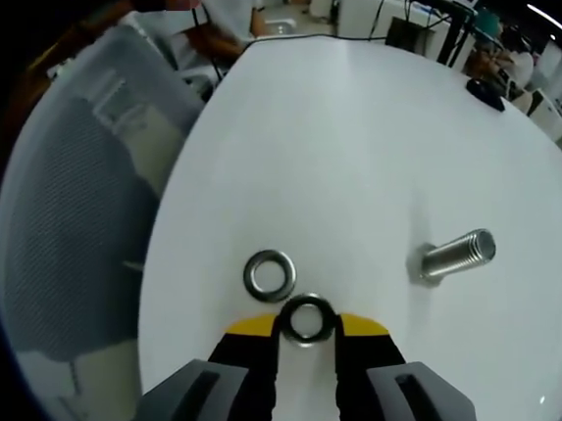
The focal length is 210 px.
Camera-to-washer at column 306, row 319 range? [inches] 4.6
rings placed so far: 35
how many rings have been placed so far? 35 rings
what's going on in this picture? a gripper with yellow-tipped fingers is at a metal ring on a white table, with another ring next to it and a threaded metal post standing off to the right.
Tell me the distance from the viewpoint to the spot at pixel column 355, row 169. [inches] 6.2
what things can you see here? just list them two metal rings, a threaded metal post, a gripper, a white table, a mesh chair
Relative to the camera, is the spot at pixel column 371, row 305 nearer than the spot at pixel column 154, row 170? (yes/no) yes
